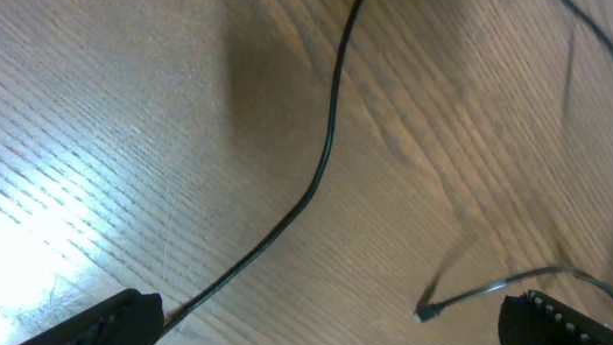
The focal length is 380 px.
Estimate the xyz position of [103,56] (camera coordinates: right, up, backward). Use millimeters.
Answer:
(-109, 63, -213)

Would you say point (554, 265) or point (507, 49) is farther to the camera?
point (554, 265)

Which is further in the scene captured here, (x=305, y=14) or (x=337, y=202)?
(x=337, y=202)

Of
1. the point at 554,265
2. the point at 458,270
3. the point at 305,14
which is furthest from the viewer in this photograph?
the point at 554,265

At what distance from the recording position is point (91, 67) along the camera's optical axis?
212mm

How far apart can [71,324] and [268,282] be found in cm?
19.6

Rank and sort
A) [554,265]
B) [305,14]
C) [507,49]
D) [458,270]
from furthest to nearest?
[554,265], [458,270], [507,49], [305,14]

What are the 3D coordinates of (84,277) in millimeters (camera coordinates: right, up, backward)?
(-131, -62, -231)

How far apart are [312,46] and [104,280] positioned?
19.2cm

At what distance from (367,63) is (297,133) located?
0.221 feet

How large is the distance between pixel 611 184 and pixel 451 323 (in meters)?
0.212

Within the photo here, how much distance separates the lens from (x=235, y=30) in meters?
0.228

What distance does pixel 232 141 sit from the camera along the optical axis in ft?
0.788

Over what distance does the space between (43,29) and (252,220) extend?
15.2 centimetres

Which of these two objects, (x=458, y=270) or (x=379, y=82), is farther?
(x=458, y=270)

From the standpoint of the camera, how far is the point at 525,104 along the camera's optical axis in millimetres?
299

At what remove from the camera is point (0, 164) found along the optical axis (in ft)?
0.686

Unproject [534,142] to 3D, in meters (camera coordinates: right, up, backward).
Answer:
(0.195, 0.026, -0.310)

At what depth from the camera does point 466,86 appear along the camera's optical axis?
280mm

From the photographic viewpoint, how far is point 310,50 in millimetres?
243

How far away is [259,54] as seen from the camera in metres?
0.235

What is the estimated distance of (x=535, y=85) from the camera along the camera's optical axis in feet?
0.981

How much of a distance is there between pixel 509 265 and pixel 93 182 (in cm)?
33.2
